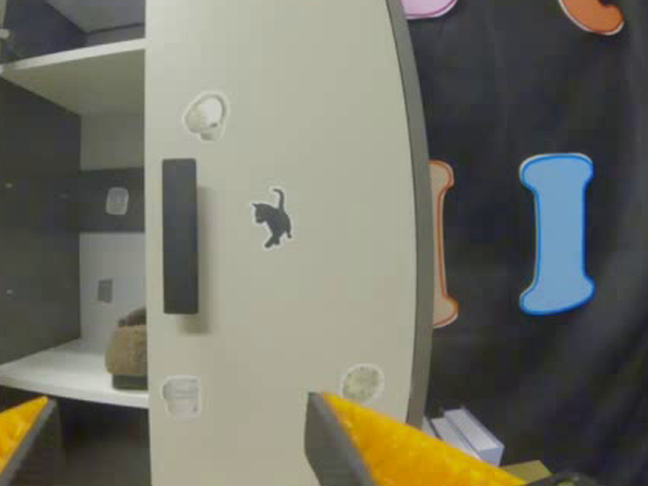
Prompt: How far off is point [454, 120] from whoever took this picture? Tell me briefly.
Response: 82.8 cm or so.

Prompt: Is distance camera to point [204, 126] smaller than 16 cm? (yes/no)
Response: No.

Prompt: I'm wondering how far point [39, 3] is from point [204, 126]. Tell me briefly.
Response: Straight line: 45.5 cm.

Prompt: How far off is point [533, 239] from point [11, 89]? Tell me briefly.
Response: Somewhere around 89.3 cm.

